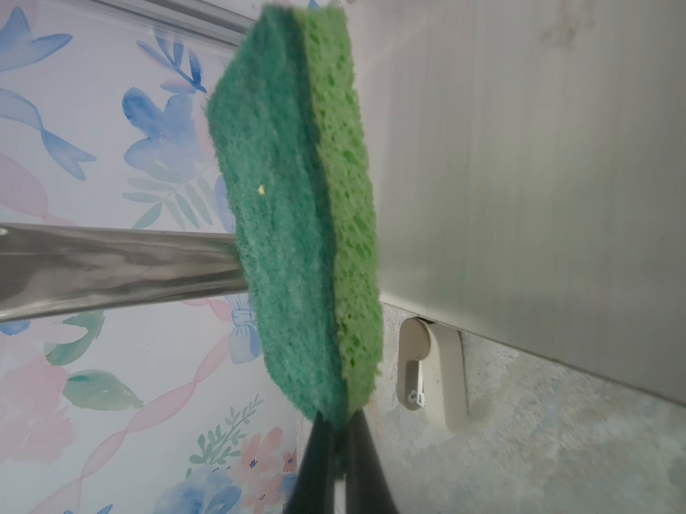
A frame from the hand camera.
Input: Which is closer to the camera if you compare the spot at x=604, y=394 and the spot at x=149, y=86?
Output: The spot at x=604, y=394.
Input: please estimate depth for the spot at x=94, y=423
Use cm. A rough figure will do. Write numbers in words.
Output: Thirty-seven centimetres.
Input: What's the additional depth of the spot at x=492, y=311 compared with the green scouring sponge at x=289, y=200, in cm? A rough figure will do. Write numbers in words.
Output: Two centimetres.
